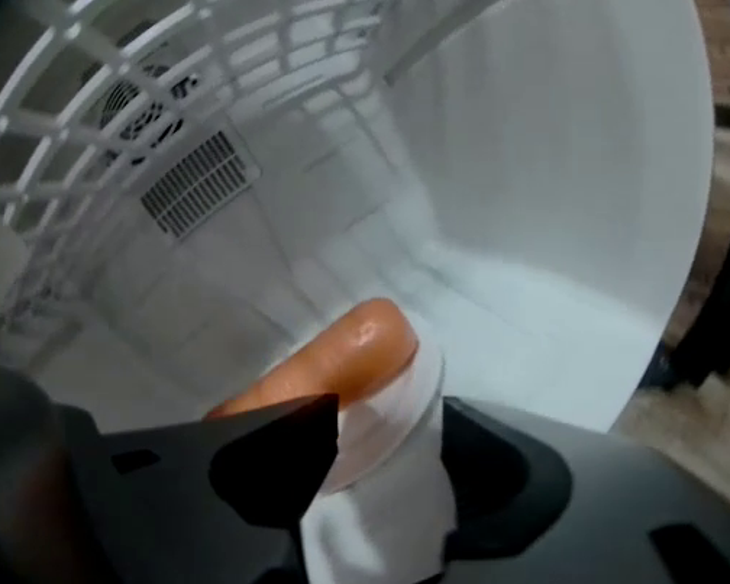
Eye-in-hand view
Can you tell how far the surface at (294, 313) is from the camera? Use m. Approximately 0.195 meters
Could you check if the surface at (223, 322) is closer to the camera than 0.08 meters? Nope
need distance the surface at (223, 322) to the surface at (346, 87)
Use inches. Approximately 8.9 inches
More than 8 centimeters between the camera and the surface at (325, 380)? Yep
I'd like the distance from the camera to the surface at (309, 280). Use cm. Approximately 19.0 centimeters
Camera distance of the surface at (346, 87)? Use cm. Approximately 14.3 centimeters
